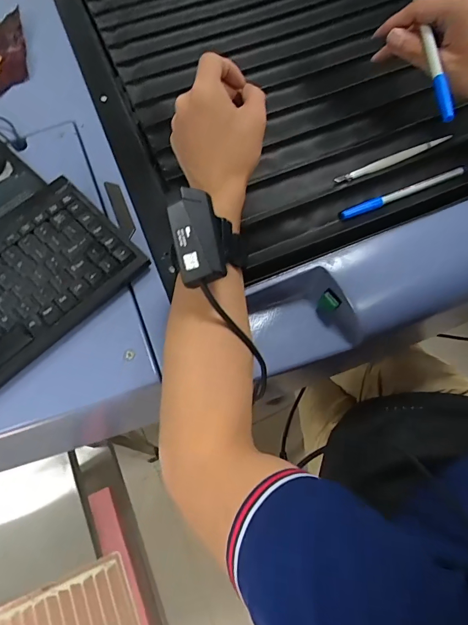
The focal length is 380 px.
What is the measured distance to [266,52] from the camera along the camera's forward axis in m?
0.519

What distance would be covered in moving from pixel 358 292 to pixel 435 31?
25.8cm

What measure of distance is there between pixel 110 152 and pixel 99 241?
0.502ft

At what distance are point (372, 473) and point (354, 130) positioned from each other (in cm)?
39.2

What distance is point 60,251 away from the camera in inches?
14.74

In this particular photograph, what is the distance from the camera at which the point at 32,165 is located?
17.89 inches

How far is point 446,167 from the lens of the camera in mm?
438

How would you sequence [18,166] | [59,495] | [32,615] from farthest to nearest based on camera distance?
[59,495]
[32,615]
[18,166]

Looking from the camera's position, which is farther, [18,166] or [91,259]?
[18,166]

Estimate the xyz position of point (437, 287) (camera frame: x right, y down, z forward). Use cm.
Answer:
(22.7, -2.8, 42.9)

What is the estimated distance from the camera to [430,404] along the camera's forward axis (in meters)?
0.466

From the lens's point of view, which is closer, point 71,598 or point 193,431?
point 193,431

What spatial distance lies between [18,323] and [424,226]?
0.406 m

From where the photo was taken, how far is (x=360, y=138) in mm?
473

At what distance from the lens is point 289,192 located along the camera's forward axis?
0.431 m

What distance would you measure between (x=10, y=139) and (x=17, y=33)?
187 millimetres

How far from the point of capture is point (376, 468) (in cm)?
40.9

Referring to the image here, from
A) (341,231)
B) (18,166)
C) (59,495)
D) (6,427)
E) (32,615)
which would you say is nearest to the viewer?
(6,427)

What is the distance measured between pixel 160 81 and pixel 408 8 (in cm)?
29.9

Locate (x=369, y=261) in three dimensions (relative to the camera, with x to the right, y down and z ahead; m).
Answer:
(0.142, -0.053, 0.404)

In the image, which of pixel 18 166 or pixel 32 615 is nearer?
pixel 18 166

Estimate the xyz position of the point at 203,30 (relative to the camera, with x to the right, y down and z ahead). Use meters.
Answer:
(-0.042, -0.398, 0.545)

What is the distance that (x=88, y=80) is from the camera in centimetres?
51.5
